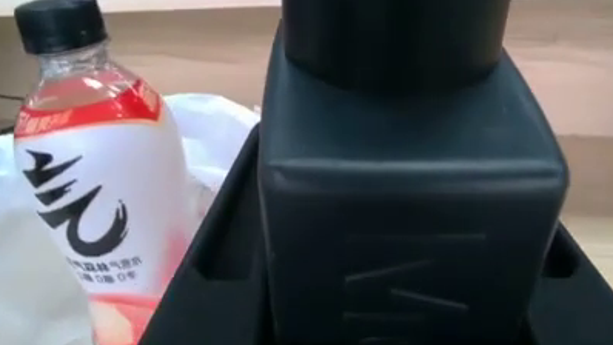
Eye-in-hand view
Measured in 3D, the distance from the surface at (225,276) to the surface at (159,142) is 13.0 cm.
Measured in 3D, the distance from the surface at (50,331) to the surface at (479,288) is 32.0 cm.
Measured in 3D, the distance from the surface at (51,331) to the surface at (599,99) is 47.1 cm.
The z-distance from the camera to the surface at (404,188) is 5.3 cm.
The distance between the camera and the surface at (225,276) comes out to 8.1 cm.
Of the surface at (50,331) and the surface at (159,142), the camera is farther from the surface at (50,331).
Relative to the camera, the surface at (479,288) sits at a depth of 6.2 cm.
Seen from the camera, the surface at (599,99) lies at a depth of 44.4 cm.
